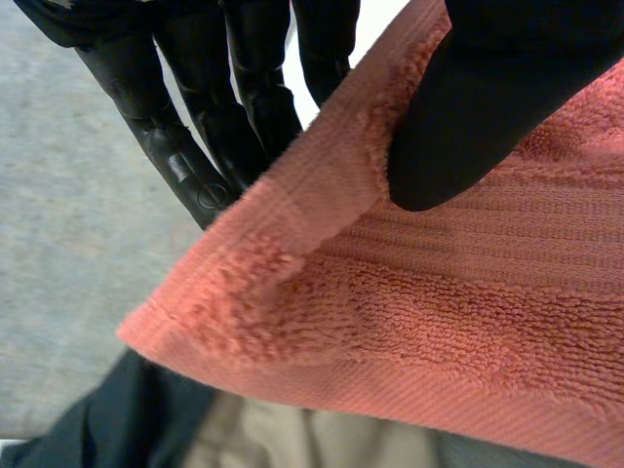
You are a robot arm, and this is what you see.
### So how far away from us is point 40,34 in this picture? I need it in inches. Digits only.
17.0

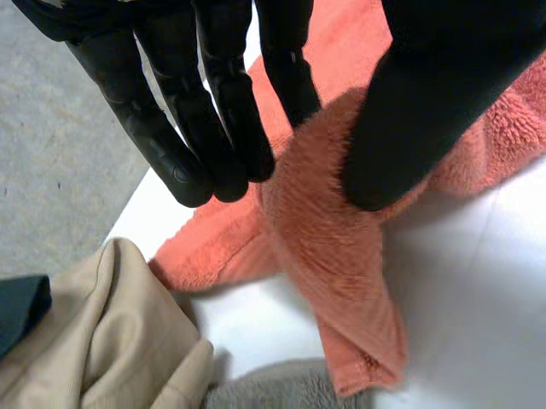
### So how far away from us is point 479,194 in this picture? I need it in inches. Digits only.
6.4

